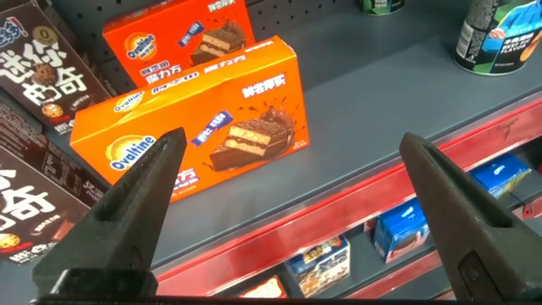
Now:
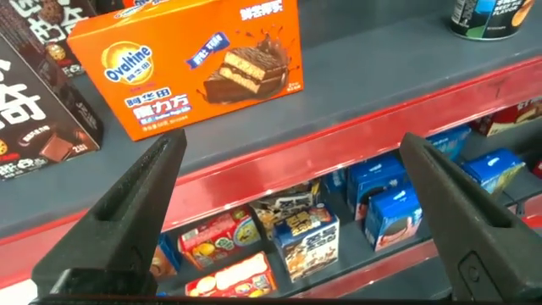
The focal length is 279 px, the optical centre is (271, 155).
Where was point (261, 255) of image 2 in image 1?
[274, 280]
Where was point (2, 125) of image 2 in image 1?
[13, 223]
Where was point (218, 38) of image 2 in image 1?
[222, 116]
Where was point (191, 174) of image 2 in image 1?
[209, 252]
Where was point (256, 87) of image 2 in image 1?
[262, 151]
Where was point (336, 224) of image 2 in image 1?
[347, 247]
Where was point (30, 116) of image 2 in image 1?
[40, 210]
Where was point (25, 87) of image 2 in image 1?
[32, 188]
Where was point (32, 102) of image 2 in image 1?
[40, 198]
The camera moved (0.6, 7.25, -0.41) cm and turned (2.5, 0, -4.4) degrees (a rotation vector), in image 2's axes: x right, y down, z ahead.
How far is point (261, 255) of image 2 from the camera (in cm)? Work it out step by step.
Match in image 1: (274, 280)
Lens distortion: small
Corrected for the turn = (274, 280) rotated by (-2.5, 0, 4.4) degrees = (264, 295)
Shift in y = 295 - 255 = 40 px
Pixels from centre = 295 - 155 = 140 px
Depth = (focal length * move down - pixels from centre * move ahead) / shift = (279 * 7.25 - 140 * (-0.41)) / 40 = (2022.75 - (-57.4)) / 40 = 2080.15 / 40 = 52.0 cm
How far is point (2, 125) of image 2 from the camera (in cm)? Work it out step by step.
Match in image 1: (13, 223)
Lens distortion: small
Corrected for the turn = (13, 223) rotated by (-2.5, 0, 4.4) degrees = (5, 216)
Shift in y = 216 - 125 = 91 px
Pixels from centre = 216 - 155 = 61 px
Depth = (focal length * move down - pixels from centre * move ahead) / shift = (279 * 7.25 - 61 * (-0.41)) / 91 = (2022.75 - (-25.01)) / 91 = 2047.76 / 91 = 22.5 cm
